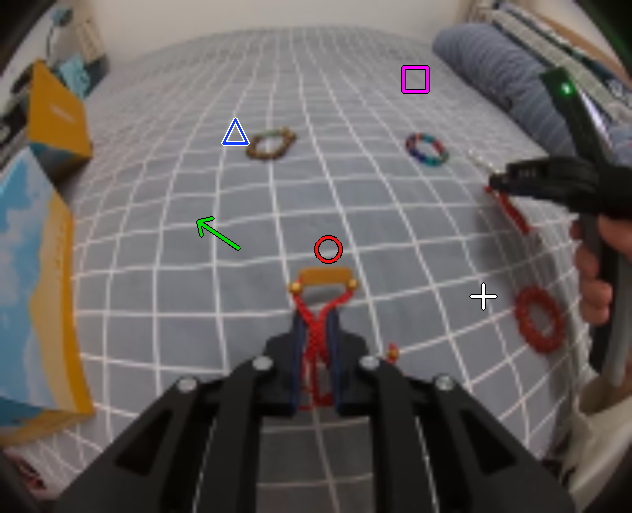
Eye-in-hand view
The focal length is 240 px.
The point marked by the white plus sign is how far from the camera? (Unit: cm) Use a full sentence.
The distance from the camera to the point marked by the white plus sign is 15.7 centimetres.
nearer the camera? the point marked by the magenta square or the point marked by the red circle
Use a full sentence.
Looking at the point marked by the magenta square and the point marked by the red circle, the camera sits closer to the point marked by the red circle.
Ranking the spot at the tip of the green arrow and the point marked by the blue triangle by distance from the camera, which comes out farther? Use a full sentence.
Of the two, the spot at the tip of the green arrow and the point marked by the blue triangle, the farther is the point marked by the blue triangle.
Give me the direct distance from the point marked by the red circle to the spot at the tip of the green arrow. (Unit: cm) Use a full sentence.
The real-world distance between the point marked by the red circle and the spot at the tip of the green arrow is approximately 10.6 centimetres.
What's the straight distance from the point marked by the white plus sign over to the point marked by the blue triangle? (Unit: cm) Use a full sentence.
The vector from the point marked by the white plus sign to the point marked by the blue triangle has a length of 30.9 centimetres.
